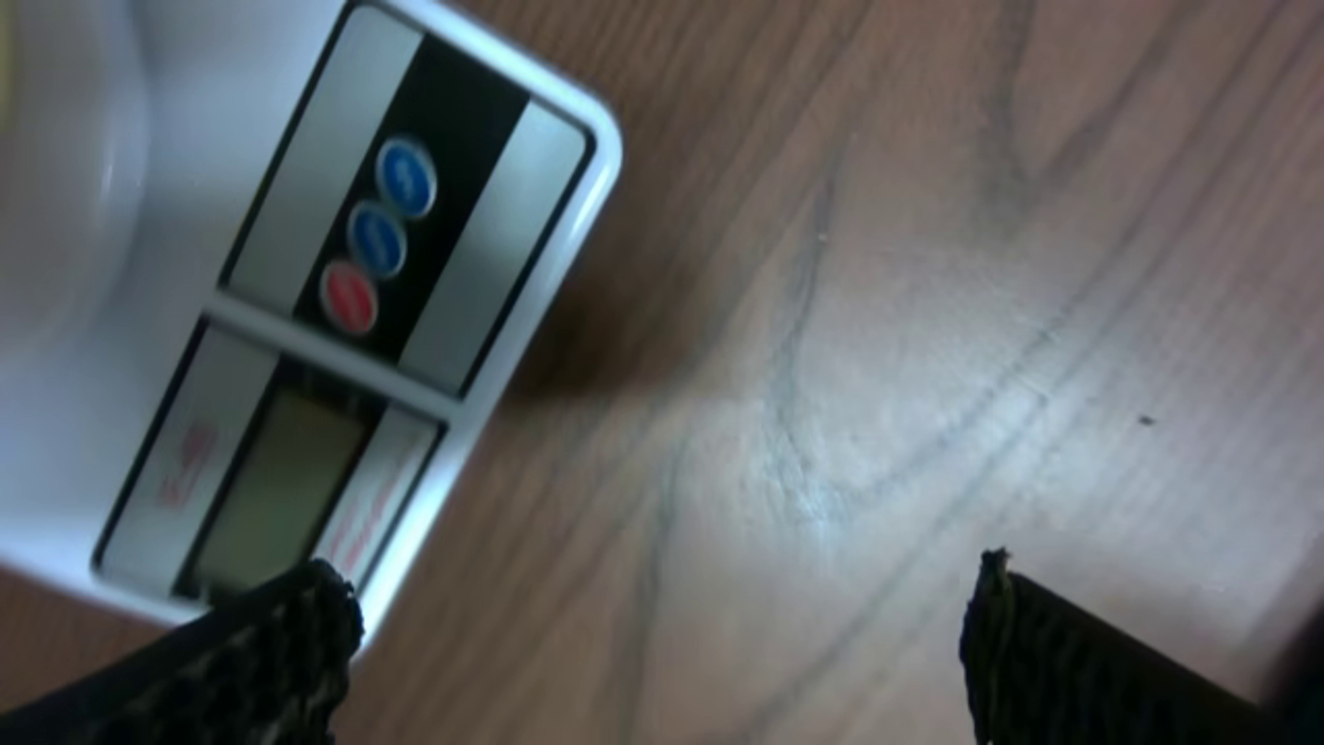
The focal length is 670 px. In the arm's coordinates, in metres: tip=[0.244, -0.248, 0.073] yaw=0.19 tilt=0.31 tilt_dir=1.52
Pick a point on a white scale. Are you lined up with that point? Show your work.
White scale: at (369, 183)
Spot straight below the gripper: (640, 454)
Gap right in the picture ≈ -0.057 m
Gap up in the picture ≈ 0.065 m
Picture right, in the arm's axes = (cos(yaw), sin(yaw)) = (cos(0.19), sin(0.19)) = (0.982, 0.189)
Picture up, in the arm's axes = (-sin(yaw), cos(yaw)) = (-0.189, 0.982)
Move = gap right × picture right + gap up × picture up = -0.057 × (0.982, 0.189) + 0.065 × (-0.189, 0.982) = (-0.068, 0.053) m
New position = tip + move = (0.244, -0.248) + (-0.068, 0.053) = (0.176, -0.195) m
Length of the move = √((-0.068)² + 0.053²) = 0.086 m
Lined up (within 0.02 m)? 0.086 ≥ 0.02, so no
